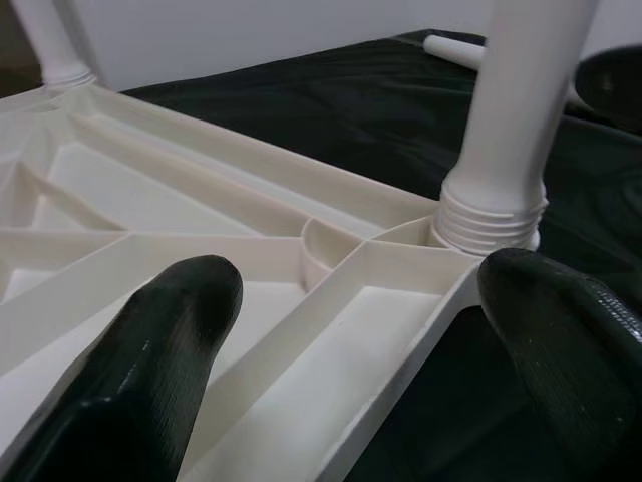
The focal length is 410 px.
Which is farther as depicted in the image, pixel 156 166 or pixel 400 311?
pixel 156 166

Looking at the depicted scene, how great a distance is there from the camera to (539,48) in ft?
0.514

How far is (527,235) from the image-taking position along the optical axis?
0.196 meters

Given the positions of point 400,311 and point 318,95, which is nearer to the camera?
point 400,311

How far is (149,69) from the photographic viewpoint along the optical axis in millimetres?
474

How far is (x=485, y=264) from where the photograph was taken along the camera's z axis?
100mm

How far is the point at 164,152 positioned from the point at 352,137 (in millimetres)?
172

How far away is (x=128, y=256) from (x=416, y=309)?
146 millimetres

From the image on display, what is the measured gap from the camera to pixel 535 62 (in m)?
0.160

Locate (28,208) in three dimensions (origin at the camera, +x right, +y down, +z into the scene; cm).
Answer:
(-20.1, -2.1, 27.4)

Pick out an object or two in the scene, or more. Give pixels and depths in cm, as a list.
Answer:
- threaded collar (493, 217): 18.8 cm

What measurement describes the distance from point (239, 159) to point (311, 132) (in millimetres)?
120

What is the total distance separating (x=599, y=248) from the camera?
26.3 cm

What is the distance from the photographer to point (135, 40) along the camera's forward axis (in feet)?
1.480

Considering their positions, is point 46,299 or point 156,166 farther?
point 156,166

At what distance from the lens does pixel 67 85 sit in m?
0.403

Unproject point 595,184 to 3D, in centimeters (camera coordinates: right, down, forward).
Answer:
(21.3, -4.3, 31.7)

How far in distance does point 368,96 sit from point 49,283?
0.389 metres
